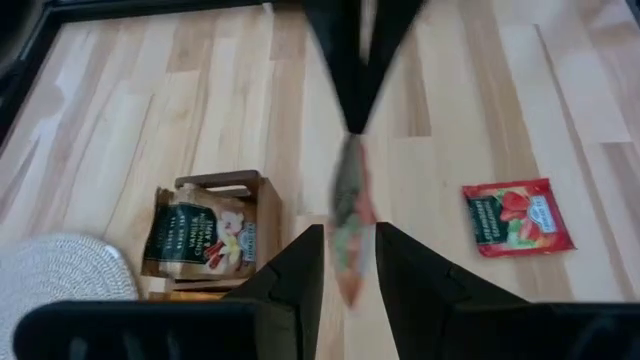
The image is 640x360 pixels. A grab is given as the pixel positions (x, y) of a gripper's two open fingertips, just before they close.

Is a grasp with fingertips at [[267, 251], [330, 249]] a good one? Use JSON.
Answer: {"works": false, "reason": "finger_hits_object"}

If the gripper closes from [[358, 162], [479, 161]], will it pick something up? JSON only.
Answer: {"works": false, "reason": "finger_hits_object"}

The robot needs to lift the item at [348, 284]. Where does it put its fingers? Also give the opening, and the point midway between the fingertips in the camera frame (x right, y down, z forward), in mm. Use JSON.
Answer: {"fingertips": [[313, 213], [394, 215]], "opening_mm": 40, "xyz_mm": [15, 15, 161]}

